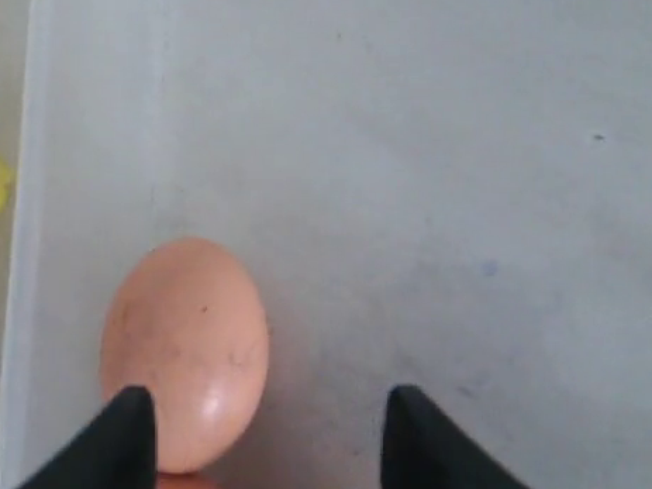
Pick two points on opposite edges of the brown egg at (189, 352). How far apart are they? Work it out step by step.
Physical span ~ 4.7 cm
Opposite edges: (130, 274), (246, 425)
Span in pixels = sqrt((246 - 130)**2 + (425 - 274)**2) = 190 px
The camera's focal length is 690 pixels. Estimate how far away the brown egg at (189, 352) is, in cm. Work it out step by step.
Distance from the camera = focal length * physical span / span in pixels = 690 * 4.7 / 190 = 17.1 cm
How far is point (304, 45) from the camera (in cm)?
21.3
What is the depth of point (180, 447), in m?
0.162
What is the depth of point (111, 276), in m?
0.223
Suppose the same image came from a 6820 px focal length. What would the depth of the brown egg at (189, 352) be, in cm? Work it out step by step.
Distance from the camera = focal length * physical span / span in pixels = 6820 * 4.7 / 190 = 168.7 cm
